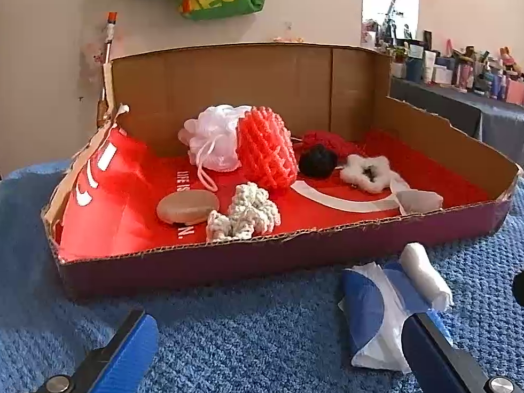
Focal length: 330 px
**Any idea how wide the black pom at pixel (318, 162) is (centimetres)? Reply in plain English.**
The true width of the black pom at pixel (318, 162) is 3.9 cm.

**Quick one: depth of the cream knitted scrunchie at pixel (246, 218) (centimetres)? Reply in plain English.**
From the viewpoint of this photo, the cream knitted scrunchie at pixel (246, 218) is 22.6 cm away.

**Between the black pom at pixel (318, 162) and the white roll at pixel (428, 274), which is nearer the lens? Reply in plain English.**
Comparing the white roll at pixel (428, 274) and the black pom at pixel (318, 162), the smaller distance from the camera belongs to the white roll.

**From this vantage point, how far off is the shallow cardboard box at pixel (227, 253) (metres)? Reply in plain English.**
Measured from the camera, the shallow cardboard box at pixel (227, 253) is 0.183 m away.

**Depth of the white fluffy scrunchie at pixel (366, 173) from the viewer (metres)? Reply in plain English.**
The white fluffy scrunchie at pixel (366, 173) appears at a camera distance of 0.354 m.

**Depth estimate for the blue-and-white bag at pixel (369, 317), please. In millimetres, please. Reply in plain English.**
The blue-and-white bag at pixel (369, 317) lies at roughly 168 mm from the camera.

